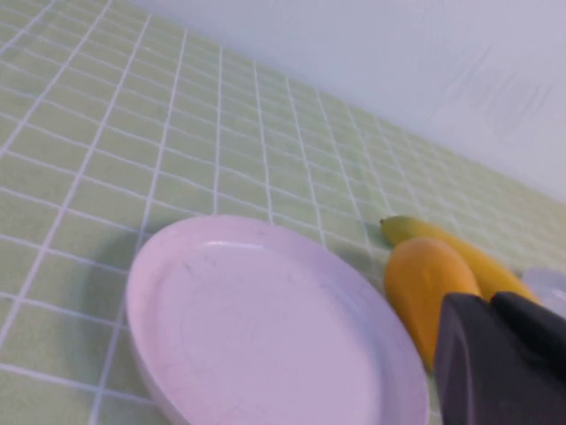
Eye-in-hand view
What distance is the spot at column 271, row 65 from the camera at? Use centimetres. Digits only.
74.8
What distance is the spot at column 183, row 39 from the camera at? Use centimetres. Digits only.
68.7
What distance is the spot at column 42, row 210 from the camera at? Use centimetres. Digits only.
31.8
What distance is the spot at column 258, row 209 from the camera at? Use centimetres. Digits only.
43.4
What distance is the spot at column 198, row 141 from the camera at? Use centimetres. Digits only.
48.1
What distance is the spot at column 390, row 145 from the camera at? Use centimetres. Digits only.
73.1
